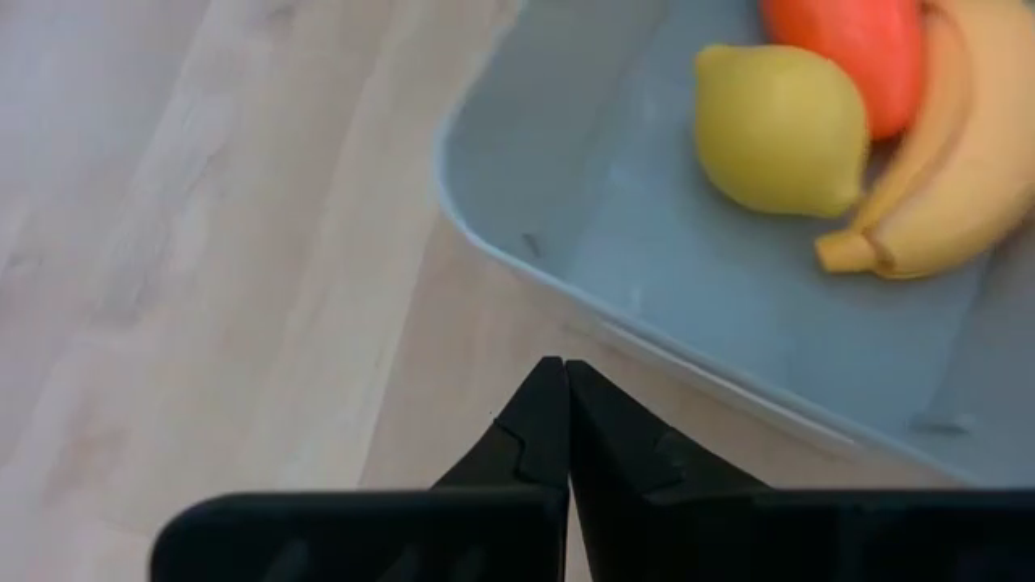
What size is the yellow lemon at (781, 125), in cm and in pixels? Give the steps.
Real span: about 4.5 cm
Edges: (779, 213), (783, 45)
Span in pixels = sqrt((783 - 779)^2 + (213 - 45)^2) = 168 px
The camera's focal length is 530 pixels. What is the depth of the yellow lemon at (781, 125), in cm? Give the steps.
Distance from the camera = focal length * real span / span in pixels = 530 * 4.5 / 168 = 14.2 cm
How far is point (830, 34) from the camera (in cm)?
14.5
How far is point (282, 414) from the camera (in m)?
0.180
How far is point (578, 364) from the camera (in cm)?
10.4
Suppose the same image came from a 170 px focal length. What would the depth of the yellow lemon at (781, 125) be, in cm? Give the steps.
Distance from the camera = focal length * real span / span in pixels = 170 * 4.5 / 168 = 4.6 cm
